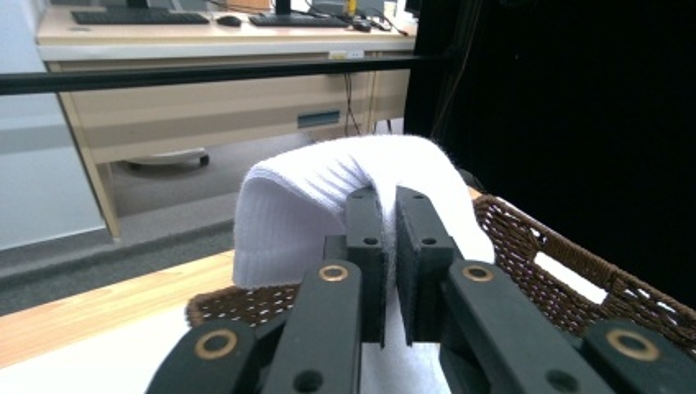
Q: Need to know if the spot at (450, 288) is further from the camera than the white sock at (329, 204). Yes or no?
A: No
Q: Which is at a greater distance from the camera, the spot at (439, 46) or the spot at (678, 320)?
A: The spot at (439, 46)
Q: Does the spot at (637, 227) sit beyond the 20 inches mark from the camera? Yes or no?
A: Yes
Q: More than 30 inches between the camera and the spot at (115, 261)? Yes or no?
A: Yes
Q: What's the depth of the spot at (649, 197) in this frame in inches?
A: ~42.3 inches
